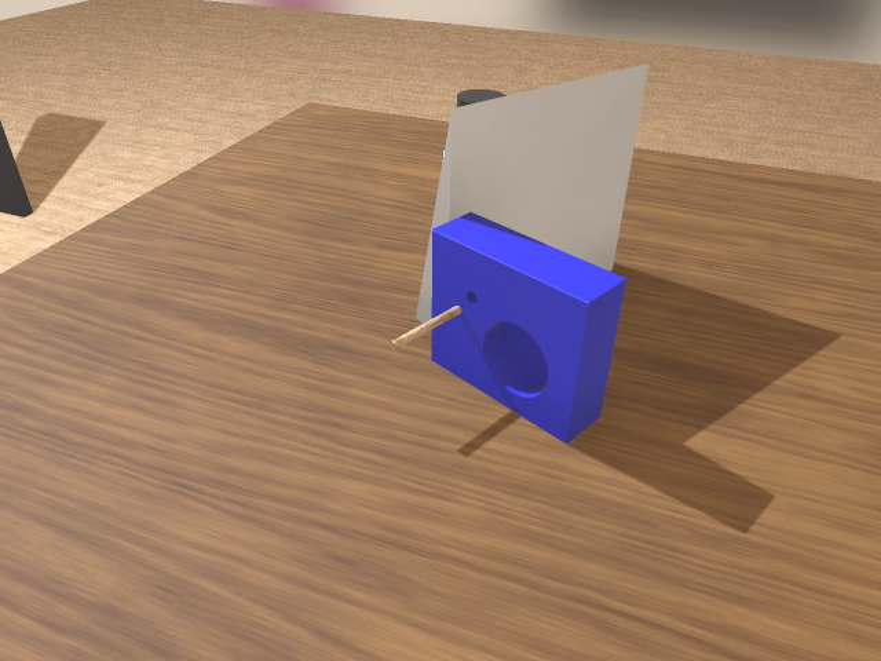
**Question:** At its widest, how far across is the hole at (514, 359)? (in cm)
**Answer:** 4.2

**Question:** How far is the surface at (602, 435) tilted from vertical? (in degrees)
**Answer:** 90

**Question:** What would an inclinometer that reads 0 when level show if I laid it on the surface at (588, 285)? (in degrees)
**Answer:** 0

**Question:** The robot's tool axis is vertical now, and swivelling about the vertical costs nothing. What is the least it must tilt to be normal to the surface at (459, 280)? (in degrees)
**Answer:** 90

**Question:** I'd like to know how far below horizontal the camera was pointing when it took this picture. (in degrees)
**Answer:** 35

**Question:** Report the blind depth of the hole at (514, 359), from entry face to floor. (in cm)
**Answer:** 1.8

